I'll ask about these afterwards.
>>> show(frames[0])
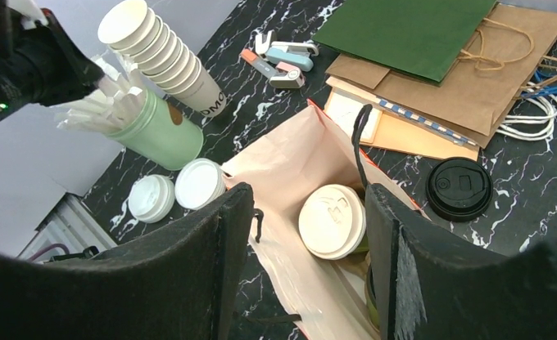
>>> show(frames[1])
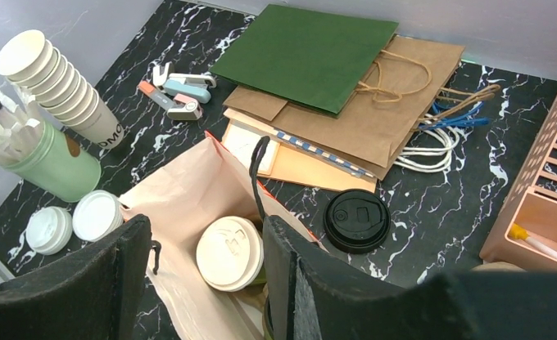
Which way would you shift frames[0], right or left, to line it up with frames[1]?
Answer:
Left
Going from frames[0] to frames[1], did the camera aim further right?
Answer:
Yes
